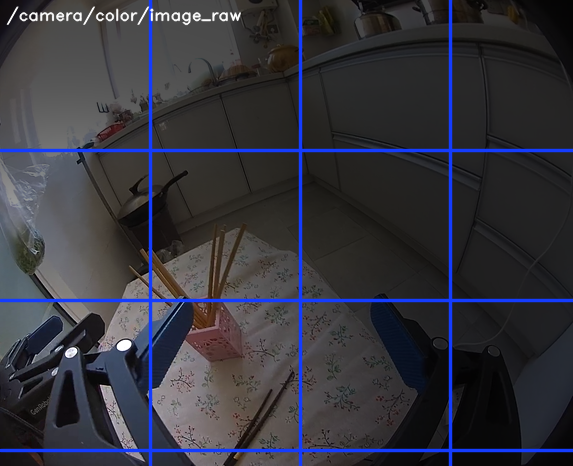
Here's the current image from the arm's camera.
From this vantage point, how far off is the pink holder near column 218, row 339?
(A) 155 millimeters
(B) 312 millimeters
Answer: B
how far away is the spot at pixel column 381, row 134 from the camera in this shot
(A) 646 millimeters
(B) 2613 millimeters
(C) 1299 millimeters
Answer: A
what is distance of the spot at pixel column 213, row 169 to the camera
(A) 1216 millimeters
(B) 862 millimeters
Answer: A
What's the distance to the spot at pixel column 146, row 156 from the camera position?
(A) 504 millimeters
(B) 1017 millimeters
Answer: B
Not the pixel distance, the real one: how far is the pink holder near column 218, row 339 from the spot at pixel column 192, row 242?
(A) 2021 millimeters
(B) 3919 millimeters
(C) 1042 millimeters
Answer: C
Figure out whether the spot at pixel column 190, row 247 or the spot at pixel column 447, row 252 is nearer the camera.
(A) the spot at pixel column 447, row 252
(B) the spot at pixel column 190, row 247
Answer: A
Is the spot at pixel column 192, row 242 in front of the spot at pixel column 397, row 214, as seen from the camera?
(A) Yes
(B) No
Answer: B
